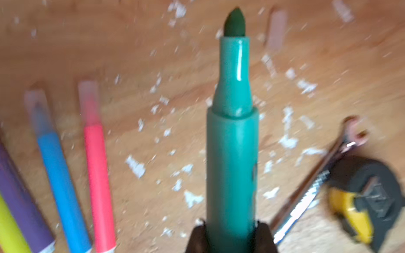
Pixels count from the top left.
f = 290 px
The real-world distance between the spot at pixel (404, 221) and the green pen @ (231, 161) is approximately 29.7 cm.
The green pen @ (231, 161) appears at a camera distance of 8.2 cm.
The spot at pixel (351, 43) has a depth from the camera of 29.0 cm.
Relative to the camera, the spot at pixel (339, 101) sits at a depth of 28.8 cm.
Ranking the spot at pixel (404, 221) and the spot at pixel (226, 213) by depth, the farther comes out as the spot at pixel (404, 221).
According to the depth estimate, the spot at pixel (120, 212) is 26.8 cm from the camera.
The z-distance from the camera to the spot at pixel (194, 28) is 27.4 cm.
